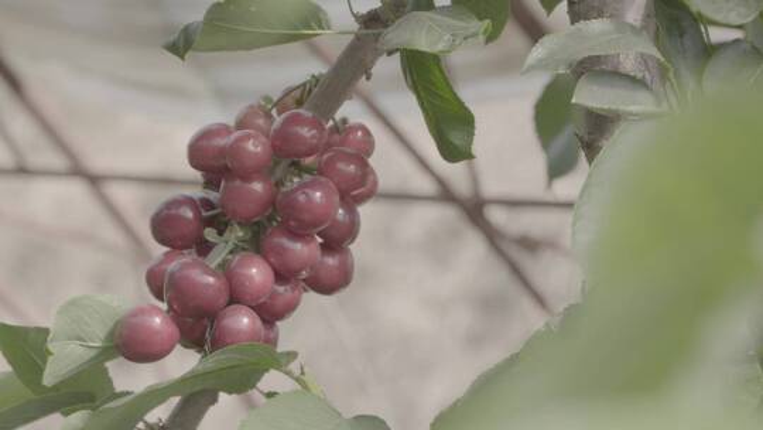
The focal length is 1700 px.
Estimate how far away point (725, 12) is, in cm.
57.5
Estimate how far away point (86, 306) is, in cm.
68.4
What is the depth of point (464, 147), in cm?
70.7
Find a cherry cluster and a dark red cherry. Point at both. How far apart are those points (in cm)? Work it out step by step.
Cherry cluster: at (252, 231), depth ≈ 72.2 cm
Dark red cherry: at (195, 289), depth ≈ 67.0 cm
Difference across the image ≈ 2.9 cm
Depth difference = 72.2 − 67.0 = 5.2 cm
Total distance = √(difference across the image² + depth difference²) = √(2.9² + 5.2²) = 6.0 cm
